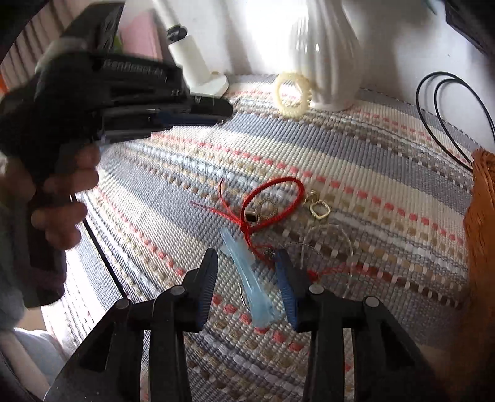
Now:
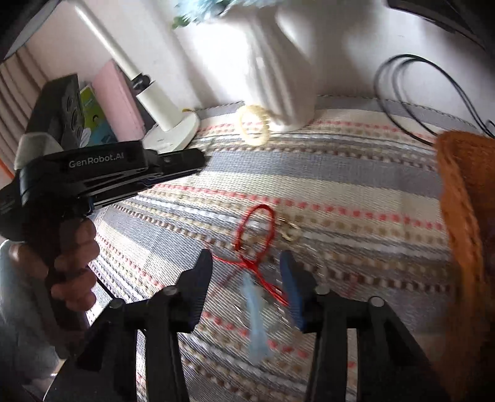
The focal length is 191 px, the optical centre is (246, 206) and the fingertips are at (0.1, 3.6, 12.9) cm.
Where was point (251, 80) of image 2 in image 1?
[301, 47]
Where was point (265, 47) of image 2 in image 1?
[324, 19]
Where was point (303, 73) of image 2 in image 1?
[355, 57]
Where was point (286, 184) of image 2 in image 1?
[319, 160]
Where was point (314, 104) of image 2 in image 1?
[355, 93]
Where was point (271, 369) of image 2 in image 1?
[271, 367]
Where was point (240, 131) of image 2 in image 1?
[275, 99]
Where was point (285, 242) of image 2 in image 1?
[310, 218]
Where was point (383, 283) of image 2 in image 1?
[408, 285]
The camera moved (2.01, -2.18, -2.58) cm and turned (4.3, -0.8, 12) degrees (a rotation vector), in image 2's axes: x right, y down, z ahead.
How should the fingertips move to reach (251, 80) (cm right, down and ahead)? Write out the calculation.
Same point in image 1: (301, 47)
Lens distortion: too large to triangulate
Depth by eye ≈ 17.4 cm
Right of the camera ≈ 0.5 cm
Down from the camera ≈ -13.7 cm
Offset = (right, down, depth) - fingertips = (0.5, -13.7, 17.4) - (0.1, 3.6, 12.9) = (0.4, -17.3, 4.5) cm
Would the fingertips close on that exact spot? no
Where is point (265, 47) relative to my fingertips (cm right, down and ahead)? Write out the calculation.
Same point in image 1: (324, 19)
Lens distortion: too large to triangulate
Depth by eye ≈ 13.9 cm
Right of the camera ≈ 1.9 cm
Down from the camera ≈ -15.8 cm
Offset = (right, down, depth) - fingertips = (1.9, -15.8, 13.9) - (0.1, 3.6, 12.9) = (1.8, -19.4, 1.0) cm
Would the fingertips close on that exact spot? no
